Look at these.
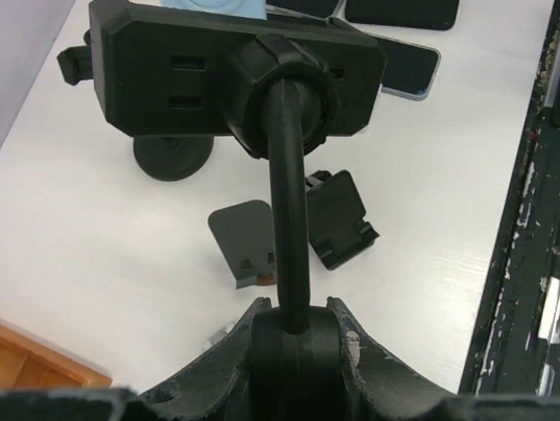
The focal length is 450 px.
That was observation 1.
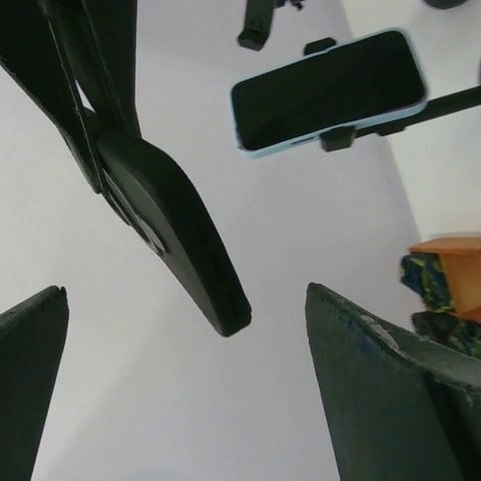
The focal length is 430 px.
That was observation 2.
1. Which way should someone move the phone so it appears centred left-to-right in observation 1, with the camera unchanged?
left
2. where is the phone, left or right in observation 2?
right
